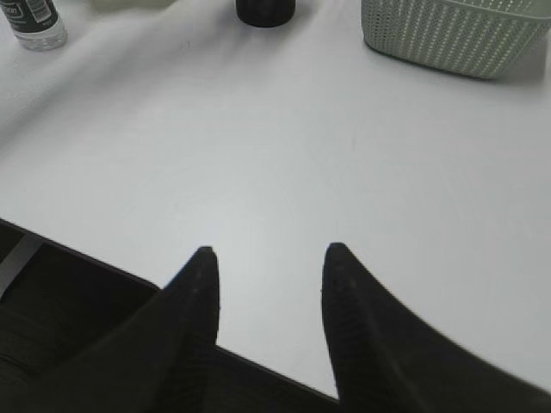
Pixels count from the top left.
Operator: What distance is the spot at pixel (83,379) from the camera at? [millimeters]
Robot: approx. 61 millimeters
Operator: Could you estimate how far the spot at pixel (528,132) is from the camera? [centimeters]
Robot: approx. 41.6 centimeters
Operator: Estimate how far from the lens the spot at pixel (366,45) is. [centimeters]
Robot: approx. 49.0 centimeters
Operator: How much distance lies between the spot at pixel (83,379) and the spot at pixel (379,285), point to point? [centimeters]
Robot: approx. 6.2 centimeters
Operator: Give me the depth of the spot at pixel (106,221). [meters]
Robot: approx. 0.360 meters
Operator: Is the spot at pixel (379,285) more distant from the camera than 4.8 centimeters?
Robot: yes
